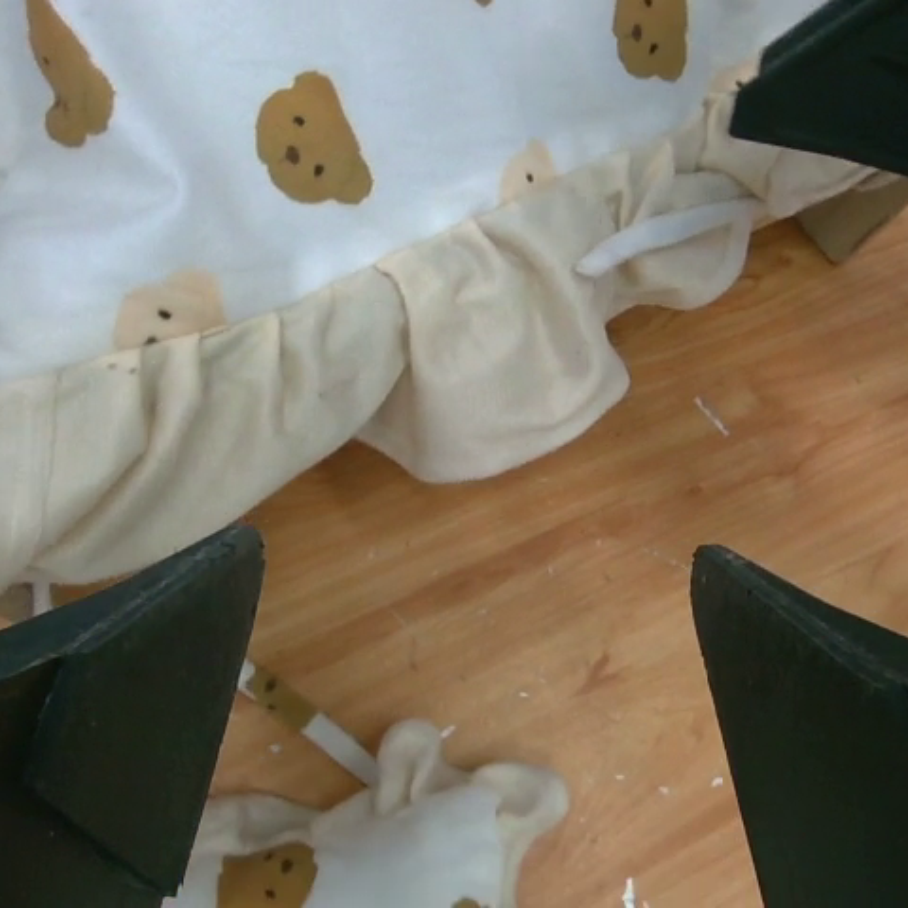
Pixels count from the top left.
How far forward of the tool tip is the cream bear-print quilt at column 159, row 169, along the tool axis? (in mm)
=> About 108 millimeters along the axis.
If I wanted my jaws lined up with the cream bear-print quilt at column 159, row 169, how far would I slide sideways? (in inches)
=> Best guess: 3.5 inches to the left.
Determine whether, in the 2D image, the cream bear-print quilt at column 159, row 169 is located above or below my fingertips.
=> In the 2D image, the cream bear-print quilt at column 159, row 169 is above the fingertips.
